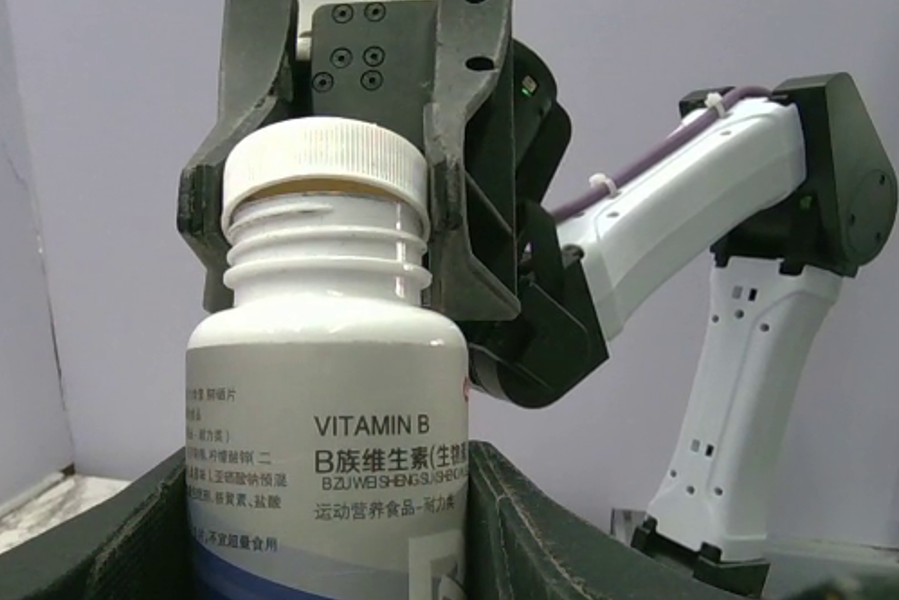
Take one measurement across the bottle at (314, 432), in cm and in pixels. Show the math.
True span ≈ 4.6 cm
Edge pixels: (188, 432), (467, 432)
Span in pixels = 467 − 188 = 279 px
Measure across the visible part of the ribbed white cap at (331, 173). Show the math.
True span ≈ 3.4 cm
Edge pixels: (223, 175), (425, 173)
Span in pixels = √((425 − 223)² + (175 − 173)²) = 202 px
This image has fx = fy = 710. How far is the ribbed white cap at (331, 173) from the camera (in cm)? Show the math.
Distance from the camera = focal length × true span ÷ span in pixels = 710 × 3.4 ÷ 202 = 12.0 cm
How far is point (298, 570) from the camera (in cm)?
10.4
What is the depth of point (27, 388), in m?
0.931
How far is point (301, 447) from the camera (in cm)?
10.4
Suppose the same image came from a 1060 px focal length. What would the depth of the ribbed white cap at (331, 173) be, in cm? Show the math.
Distance from the camera = focal length × true span ÷ span in pixels = 1060 × 3.4 ÷ 202 = 17.8 cm
